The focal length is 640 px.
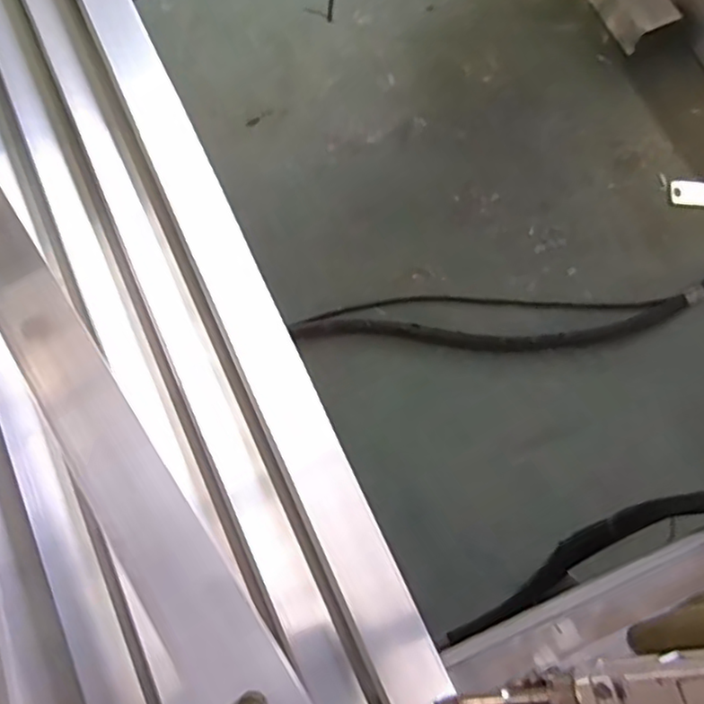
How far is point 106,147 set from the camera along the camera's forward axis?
34.58 inches

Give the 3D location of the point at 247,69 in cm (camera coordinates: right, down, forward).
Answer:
(-24.2, -64.6, 143.8)

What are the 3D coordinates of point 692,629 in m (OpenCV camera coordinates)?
(0.213, 0.176, 0.448)

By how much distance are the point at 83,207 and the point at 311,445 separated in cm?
45.7

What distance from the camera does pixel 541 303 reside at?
4.517 feet

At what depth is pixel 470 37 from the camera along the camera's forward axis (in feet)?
4.831

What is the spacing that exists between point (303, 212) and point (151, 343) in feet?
1.968

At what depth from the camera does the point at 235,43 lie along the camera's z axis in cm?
143.8

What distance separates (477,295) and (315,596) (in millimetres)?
814

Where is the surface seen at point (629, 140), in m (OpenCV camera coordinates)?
(0.585, -0.456, 1.470)

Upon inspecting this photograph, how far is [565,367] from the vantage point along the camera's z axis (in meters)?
1.294

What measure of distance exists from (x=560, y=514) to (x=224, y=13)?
4.166 ft

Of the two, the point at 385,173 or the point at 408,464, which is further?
the point at 385,173

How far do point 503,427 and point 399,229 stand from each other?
1.472ft

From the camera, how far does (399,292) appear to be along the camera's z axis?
1.321 metres

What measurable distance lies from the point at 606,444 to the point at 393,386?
398 mm

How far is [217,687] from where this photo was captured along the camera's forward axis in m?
0.504

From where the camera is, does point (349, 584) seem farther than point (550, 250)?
No

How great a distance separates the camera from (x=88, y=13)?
0.914 metres

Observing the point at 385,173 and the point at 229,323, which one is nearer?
the point at 229,323

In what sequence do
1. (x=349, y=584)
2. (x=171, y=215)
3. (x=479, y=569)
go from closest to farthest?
1. (x=349, y=584)
2. (x=171, y=215)
3. (x=479, y=569)

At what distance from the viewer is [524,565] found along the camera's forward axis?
1.180m

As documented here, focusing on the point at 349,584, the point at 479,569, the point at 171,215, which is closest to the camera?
the point at 349,584
